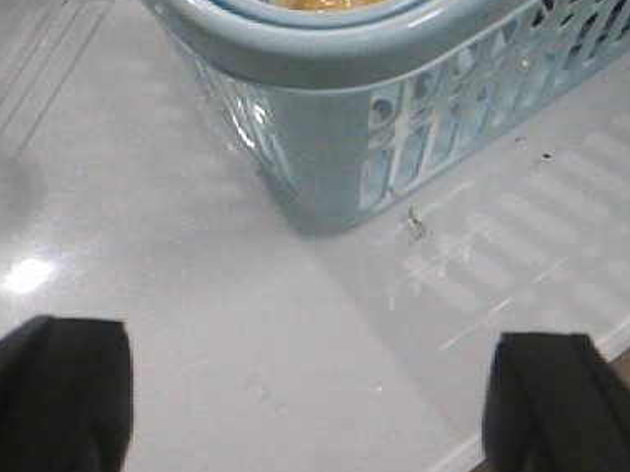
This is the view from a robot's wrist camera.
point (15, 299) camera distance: 39 cm.
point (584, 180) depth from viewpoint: 40 cm.
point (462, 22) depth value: 24 cm.
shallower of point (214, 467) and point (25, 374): Point (25, 374).
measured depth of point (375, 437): 35 cm.
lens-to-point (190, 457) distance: 36 cm.
